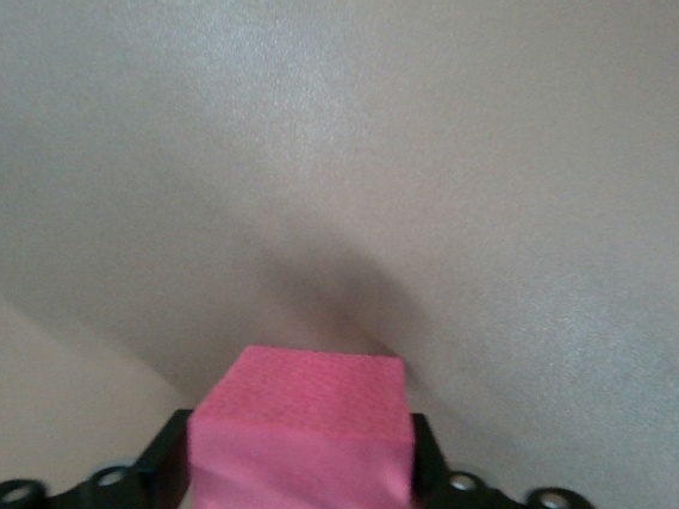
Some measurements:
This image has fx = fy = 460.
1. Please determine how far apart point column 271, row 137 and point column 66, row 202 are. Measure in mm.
86 millimetres
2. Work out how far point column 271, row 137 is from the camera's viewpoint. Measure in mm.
167 millimetres
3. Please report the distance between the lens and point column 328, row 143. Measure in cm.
16.5 centimetres
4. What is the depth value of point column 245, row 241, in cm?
17.3 centimetres
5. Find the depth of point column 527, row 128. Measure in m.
0.159 metres
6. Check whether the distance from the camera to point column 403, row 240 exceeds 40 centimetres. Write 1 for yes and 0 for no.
0
